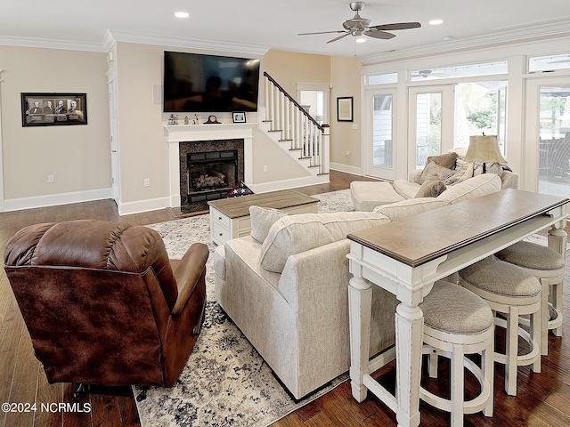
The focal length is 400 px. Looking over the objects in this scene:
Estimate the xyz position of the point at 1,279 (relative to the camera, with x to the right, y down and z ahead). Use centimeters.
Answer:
(-259, 60, 364)

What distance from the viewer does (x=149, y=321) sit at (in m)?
1.80

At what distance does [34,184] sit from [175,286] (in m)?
5.73

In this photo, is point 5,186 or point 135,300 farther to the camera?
point 5,186

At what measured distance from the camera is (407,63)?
292 inches

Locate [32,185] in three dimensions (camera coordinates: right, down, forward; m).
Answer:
(-4.06, -0.45, 6.42)

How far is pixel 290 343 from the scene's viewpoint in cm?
199

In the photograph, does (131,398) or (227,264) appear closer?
(131,398)

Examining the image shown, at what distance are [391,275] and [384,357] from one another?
0.73 meters

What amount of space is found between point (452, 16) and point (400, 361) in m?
4.66

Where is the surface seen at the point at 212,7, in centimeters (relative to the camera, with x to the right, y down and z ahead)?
(-79, -226, 437)

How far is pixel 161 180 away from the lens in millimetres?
6410

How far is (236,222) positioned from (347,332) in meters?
2.09

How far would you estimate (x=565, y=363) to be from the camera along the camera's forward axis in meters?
2.32

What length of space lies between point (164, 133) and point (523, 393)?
570cm

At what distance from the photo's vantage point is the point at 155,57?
6.03 m

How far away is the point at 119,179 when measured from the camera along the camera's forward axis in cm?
605

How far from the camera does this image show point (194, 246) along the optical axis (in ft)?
8.61

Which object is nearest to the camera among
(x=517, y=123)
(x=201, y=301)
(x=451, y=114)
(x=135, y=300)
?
(x=135, y=300)

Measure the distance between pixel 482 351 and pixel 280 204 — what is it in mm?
2804

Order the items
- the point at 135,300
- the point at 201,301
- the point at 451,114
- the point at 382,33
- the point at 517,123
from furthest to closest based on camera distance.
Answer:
the point at 451,114 → the point at 517,123 → the point at 382,33 → the point at 201,301 → the point at 135,300

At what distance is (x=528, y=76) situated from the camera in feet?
18.4

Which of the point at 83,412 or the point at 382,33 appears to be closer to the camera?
the point at 83,412
